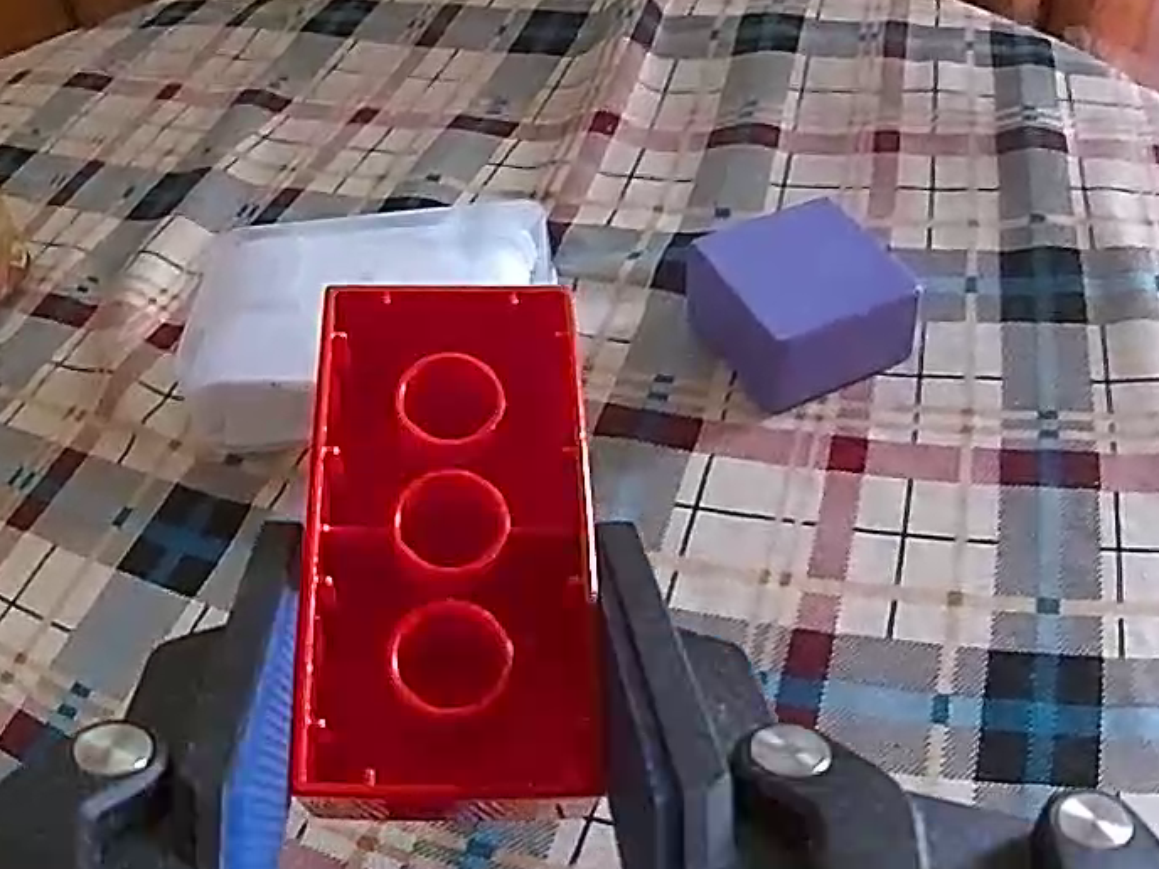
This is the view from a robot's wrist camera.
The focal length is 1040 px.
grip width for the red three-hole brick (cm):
3.2
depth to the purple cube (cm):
19.8
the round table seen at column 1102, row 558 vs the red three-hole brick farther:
round table
